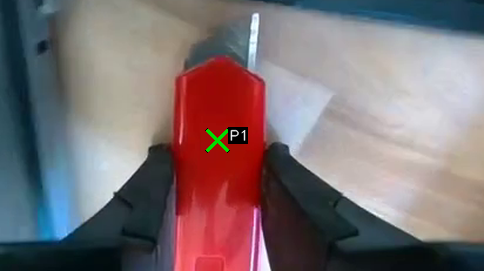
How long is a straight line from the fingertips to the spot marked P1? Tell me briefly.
The separation between the fingertips and the spot marked P1 measures 0.6 inches.
